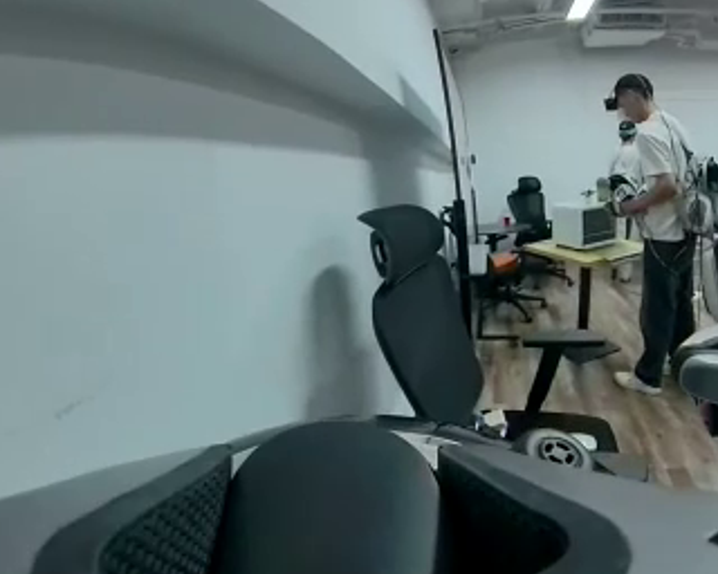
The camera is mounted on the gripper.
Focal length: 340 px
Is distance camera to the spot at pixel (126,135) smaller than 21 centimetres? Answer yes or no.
no
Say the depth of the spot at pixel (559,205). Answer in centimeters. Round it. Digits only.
193
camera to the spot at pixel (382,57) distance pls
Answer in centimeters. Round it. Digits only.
84
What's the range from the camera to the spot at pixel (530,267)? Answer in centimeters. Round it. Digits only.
284
